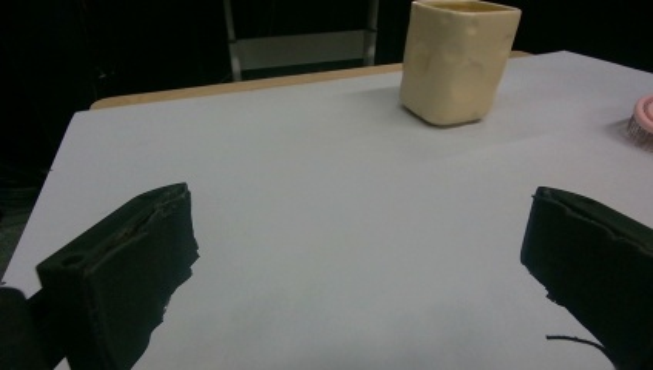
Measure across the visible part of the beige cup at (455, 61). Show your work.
Physical size ≈ 9.7 cm
Edge pixels: (406, 54), (503, 69)
Apparent size = √((503 − 406)² + (69 − 54)²) = 98 px
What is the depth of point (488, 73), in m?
0.327
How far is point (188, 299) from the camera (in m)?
0.181
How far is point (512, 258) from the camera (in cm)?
20.9
